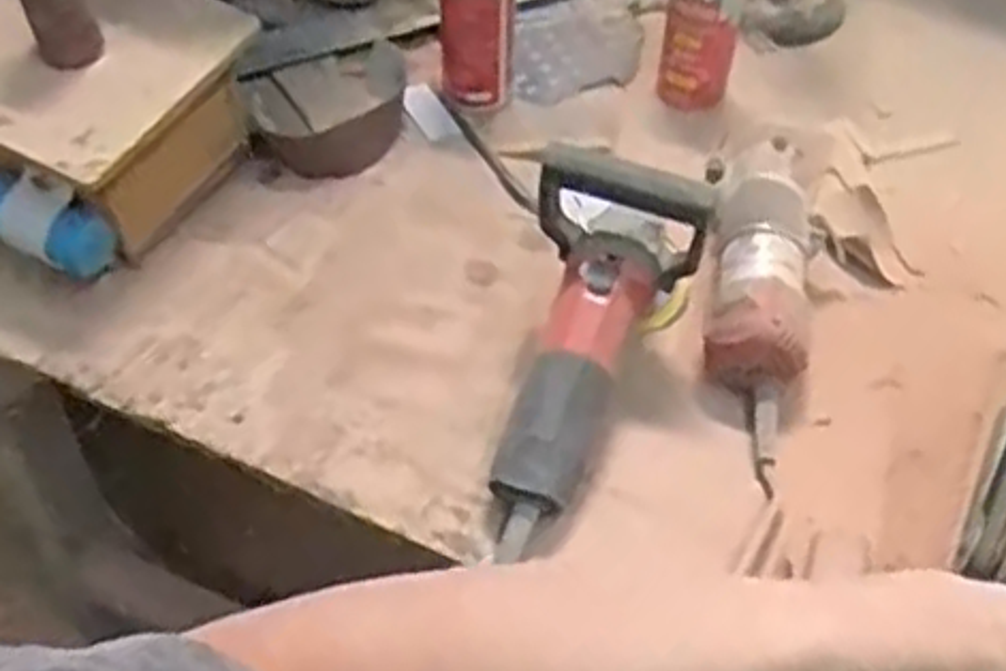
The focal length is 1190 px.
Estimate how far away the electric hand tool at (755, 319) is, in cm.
91.5
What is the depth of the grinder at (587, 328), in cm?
83.1
